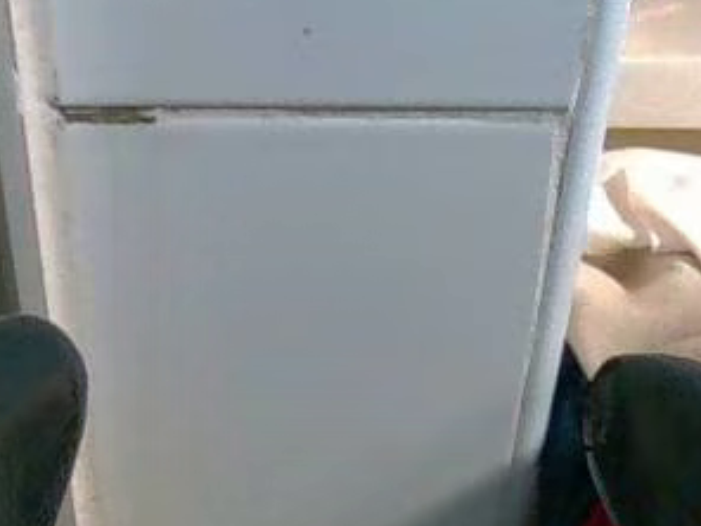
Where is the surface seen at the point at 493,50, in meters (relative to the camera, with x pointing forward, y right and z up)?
(0.232, 0.033, 0.050)

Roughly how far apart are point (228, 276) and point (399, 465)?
0.280 feet

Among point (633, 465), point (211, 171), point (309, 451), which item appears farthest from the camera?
point (309, 451)

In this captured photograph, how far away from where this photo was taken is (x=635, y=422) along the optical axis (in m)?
0.10

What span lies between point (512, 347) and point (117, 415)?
117mm

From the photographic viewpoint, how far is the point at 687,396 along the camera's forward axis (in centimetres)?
8.9

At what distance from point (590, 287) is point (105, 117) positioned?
0.18 meters

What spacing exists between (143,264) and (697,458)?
0.627 feet

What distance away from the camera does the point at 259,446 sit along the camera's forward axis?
29.0 centimetres

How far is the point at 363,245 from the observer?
257 mm

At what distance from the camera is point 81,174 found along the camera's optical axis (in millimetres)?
239

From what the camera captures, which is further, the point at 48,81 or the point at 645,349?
the point at 645,349

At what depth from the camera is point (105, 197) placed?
243 mm

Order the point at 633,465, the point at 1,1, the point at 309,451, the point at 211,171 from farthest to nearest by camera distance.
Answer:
1. the point at 309,451
2. the point at 211,171
3. the point at 1,1
4. the point at 633,465

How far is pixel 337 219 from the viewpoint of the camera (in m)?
0.25

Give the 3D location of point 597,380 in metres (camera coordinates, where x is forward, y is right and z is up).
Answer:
(0.106, 0.026, -0.013)

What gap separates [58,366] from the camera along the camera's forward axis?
92mm

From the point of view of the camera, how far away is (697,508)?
84 millimetres

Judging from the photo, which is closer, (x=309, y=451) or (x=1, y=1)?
(x=1, y=1)

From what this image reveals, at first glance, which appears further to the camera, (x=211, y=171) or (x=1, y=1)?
(x=211, y=171)

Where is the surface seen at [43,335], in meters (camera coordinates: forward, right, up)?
(0.094, -0.031, -0.007)

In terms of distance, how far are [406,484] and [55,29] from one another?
0.17 metres

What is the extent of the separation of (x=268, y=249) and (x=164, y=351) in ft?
0.15
